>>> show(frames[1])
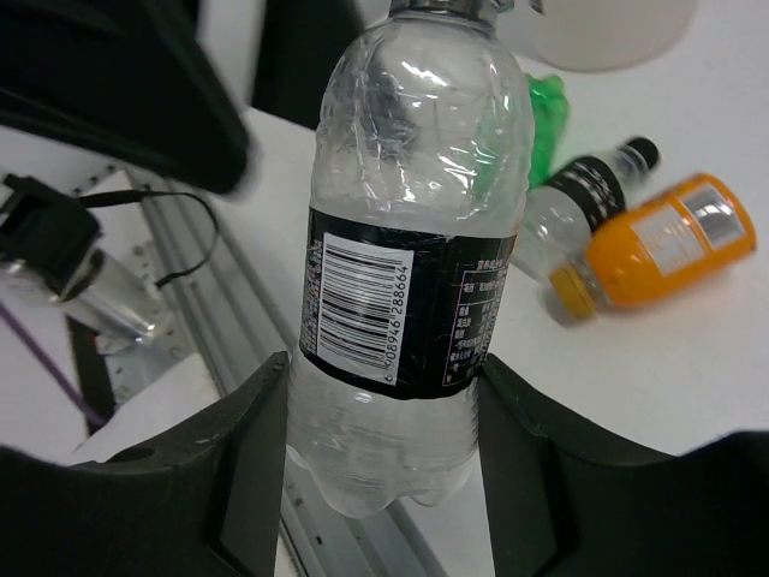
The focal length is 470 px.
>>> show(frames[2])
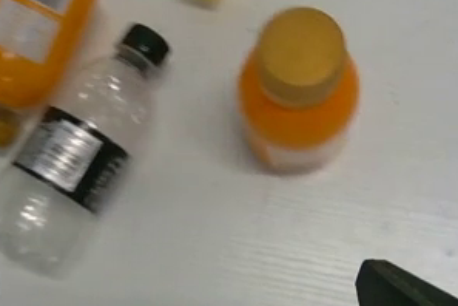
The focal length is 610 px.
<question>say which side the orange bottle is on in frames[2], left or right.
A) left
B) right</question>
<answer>A</answer>
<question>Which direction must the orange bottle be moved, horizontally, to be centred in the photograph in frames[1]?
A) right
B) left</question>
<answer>B</answer>
